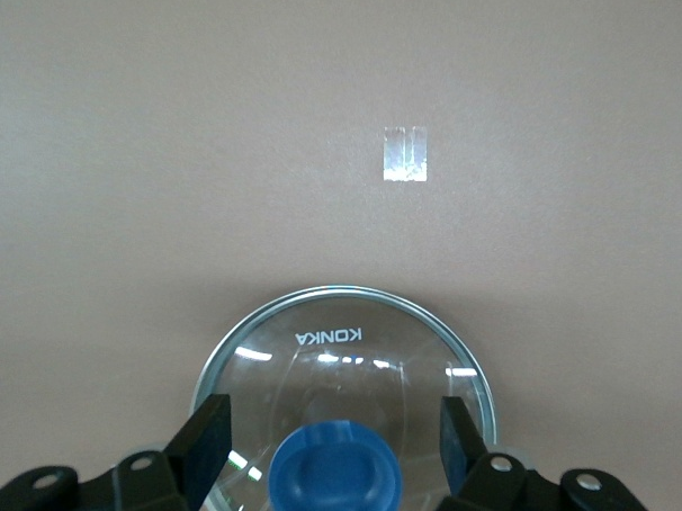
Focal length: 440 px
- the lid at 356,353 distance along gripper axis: 3.2 in
